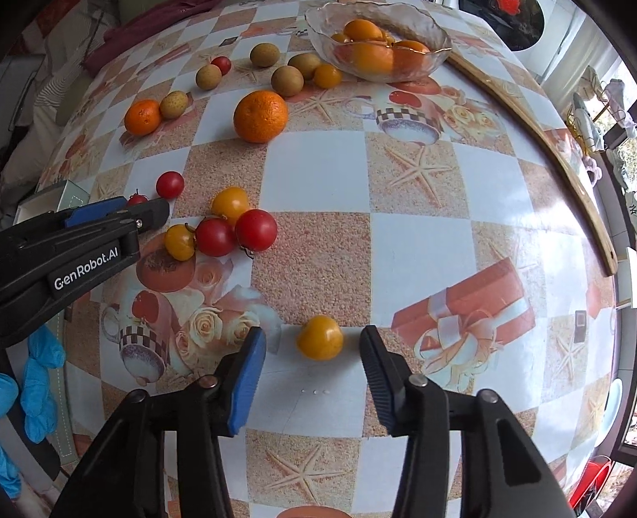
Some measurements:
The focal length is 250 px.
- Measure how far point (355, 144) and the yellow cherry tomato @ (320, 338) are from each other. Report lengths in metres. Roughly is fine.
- about 0.12 metres
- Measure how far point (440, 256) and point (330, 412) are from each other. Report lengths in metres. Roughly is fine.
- about 0.11 metres
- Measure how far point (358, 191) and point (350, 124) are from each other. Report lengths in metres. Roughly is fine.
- about 0.06 metres
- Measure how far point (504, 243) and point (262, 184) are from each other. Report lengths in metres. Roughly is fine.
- about 0.16 metres
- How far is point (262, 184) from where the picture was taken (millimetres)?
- about 150 millimetres
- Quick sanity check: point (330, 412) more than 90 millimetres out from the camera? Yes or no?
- yes
